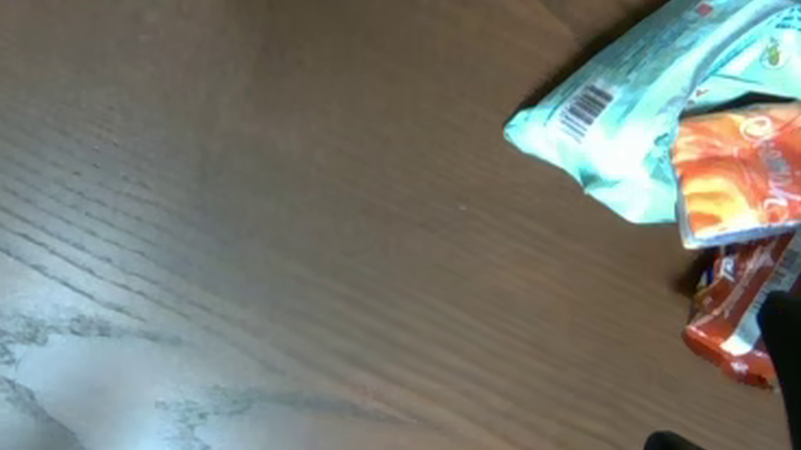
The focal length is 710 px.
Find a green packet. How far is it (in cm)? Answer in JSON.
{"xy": [723, 46], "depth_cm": 26.2}
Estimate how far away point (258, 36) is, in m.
0.283
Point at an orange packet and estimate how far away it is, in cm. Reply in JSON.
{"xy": [782, 164], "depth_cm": 27.1}
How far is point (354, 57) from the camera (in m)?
0.289
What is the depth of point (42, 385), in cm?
29.8
